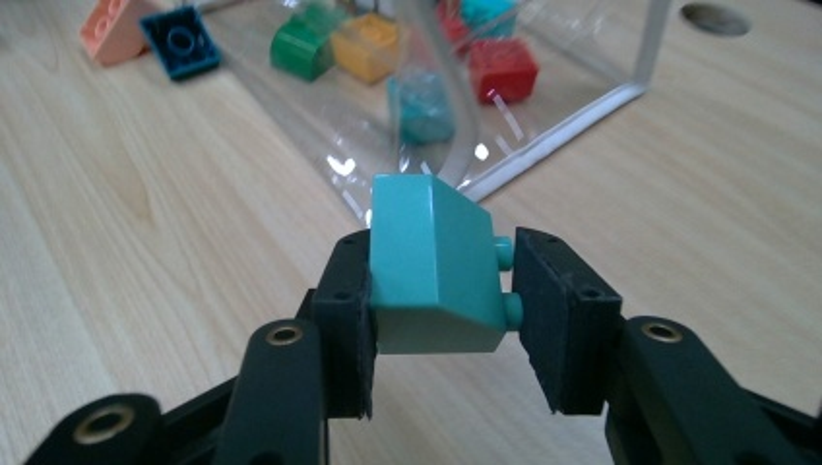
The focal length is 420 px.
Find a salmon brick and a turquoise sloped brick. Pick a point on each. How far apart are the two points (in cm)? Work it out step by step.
Salmon brick: pixel (115, 30), depth ≈ 24.4 cm
Turquoise sloped brick: pixel (431, 262), depth ≈ 8.3 cm
Offset across the image ≈ 21.6 cm
Depth offset = 24.4 - 8.3 = 16.1 cm
Total distance = √(offset across the image² + depth offset²) = √(21.6² + 16.1²) = 26.9 cm
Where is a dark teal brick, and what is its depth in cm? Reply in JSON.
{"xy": [181, 39], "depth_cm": 24.2}
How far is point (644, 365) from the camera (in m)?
0.060
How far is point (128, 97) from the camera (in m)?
0.240
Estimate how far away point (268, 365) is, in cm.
6.1
